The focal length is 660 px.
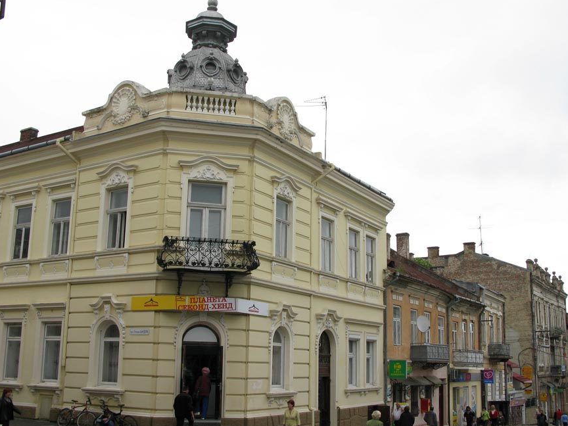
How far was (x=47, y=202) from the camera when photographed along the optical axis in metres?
21.2

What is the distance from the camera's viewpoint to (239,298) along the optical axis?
17.6m

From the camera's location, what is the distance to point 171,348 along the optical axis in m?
17.2

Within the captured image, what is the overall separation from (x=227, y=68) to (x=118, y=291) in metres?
7.80

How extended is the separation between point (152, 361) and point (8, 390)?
3444 mm

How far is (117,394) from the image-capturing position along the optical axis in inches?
691

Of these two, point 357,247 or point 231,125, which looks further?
point 357,247

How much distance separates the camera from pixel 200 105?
18683 mm

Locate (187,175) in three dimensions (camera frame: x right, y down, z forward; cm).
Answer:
(-265, -102, 1819)

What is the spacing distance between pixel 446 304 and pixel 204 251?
1977 centimetres

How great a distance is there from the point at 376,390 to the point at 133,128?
1355 cm

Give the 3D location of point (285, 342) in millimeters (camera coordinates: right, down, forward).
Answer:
(50, 3880, 19629)

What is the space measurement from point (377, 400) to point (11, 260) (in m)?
14.1

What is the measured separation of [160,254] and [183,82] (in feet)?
20.6

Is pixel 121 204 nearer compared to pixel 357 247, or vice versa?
pixel 121 204

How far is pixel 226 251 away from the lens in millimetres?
17355

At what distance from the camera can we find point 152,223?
59.0ft

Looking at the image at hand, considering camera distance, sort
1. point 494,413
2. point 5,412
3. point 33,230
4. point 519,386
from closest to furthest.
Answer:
1. point 5,412
2. point 33,230
3. point 494,413
4. point 519,386

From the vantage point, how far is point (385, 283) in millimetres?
26523

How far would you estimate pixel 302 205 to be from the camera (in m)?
21.0

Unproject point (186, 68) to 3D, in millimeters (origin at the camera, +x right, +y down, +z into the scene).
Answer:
(-3087, -4569, 20969)

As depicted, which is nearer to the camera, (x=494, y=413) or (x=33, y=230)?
(x=33, y=230)

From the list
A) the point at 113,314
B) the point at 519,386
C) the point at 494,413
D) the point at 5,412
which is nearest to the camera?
the point at 5,412
